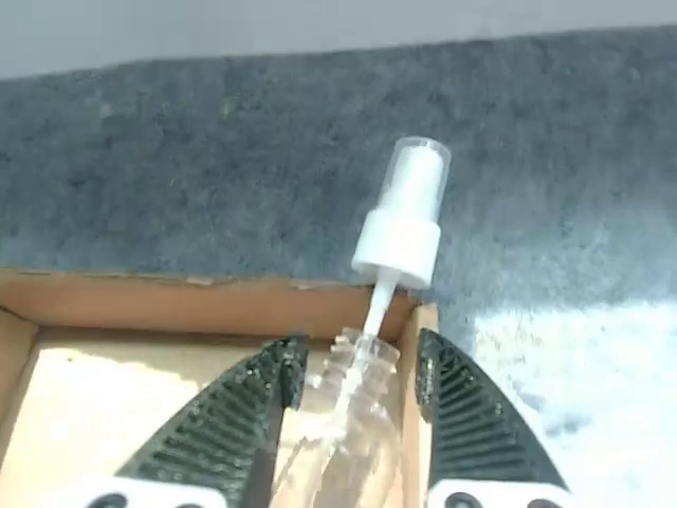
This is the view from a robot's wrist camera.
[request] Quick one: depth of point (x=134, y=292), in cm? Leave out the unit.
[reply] 15.6
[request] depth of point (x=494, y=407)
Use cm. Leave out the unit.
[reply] 9.8
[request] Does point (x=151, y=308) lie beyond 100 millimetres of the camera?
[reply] Yep.
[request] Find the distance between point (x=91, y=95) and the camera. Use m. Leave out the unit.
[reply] 0.237
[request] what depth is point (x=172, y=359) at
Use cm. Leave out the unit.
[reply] 17.3
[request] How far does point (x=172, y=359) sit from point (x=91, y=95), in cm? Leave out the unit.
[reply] 14.7
